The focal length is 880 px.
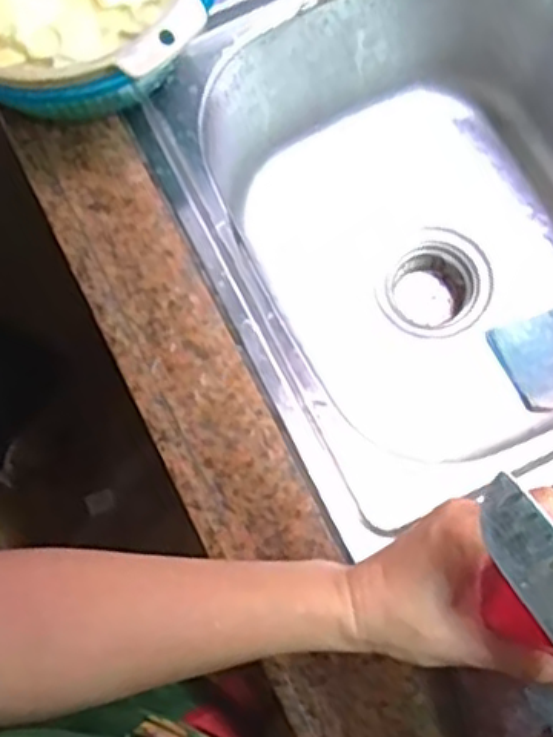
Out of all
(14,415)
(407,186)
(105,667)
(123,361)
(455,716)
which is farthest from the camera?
(14,415)

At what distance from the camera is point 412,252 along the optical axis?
845mm

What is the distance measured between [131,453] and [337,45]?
2.511 feet

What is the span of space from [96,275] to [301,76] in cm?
28.1

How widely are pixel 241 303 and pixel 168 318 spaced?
5.3cm

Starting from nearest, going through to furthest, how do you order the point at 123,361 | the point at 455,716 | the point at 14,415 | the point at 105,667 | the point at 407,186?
the point at 105,667, the point at 455,716, the point at 123,361, the point at 407,186, the point at 14,415

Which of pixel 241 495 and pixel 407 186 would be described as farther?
pixel 407 186

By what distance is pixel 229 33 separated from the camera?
711 mm

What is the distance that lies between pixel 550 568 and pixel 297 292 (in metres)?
0.518

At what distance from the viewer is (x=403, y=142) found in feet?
2.801

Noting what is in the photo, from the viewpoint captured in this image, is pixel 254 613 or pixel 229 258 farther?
pixel 229 258

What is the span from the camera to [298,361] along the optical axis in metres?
0.632

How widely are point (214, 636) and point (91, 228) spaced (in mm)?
342

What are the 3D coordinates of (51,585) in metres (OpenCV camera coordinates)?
(-0.103, 0.100, 0.401)

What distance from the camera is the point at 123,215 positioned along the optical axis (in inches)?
25.51

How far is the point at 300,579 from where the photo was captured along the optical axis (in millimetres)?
437

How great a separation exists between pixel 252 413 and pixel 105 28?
0.897 ft

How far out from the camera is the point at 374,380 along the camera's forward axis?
0.831m

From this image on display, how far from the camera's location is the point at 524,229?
32.71 inches

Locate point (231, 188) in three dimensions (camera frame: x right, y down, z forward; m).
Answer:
(-0.040, -0.163, 0.823)

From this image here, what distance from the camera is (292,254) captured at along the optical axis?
85.3 centimetres

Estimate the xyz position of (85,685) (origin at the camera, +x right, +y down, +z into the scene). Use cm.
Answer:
(-8.8, 14.7, 39.8)

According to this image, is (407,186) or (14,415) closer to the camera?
(407,186)
